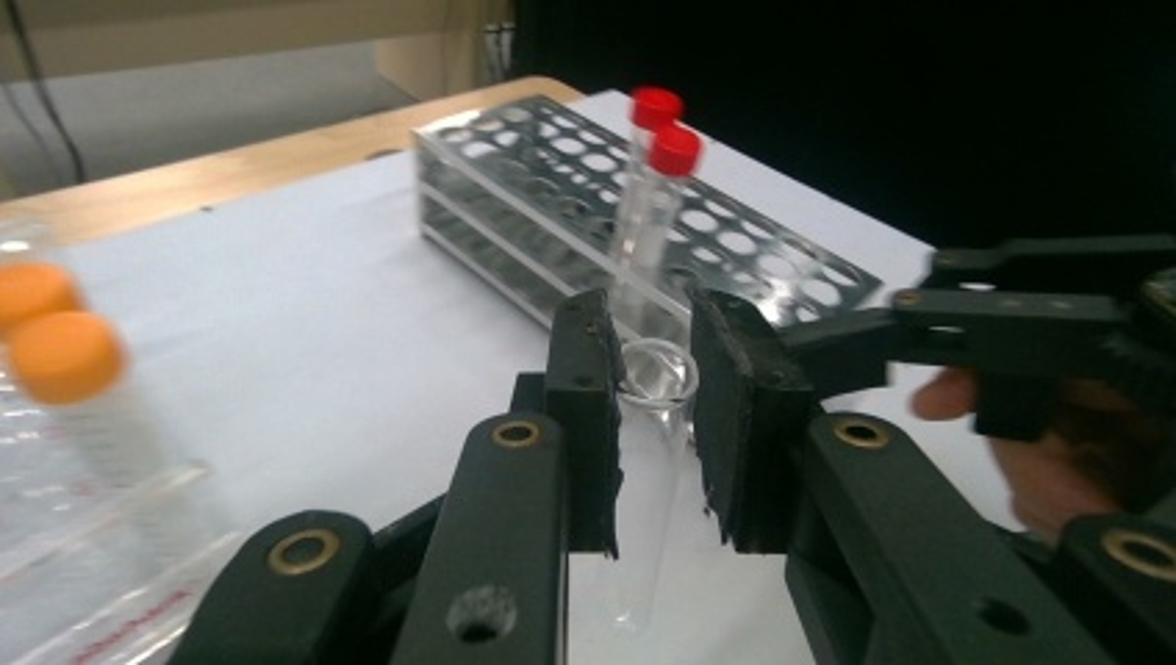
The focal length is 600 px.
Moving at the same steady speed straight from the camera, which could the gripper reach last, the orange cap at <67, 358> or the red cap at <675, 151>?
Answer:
The red cap.
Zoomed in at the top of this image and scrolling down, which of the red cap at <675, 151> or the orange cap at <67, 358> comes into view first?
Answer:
The red cap.
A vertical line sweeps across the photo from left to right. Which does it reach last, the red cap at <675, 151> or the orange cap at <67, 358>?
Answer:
The red cap.
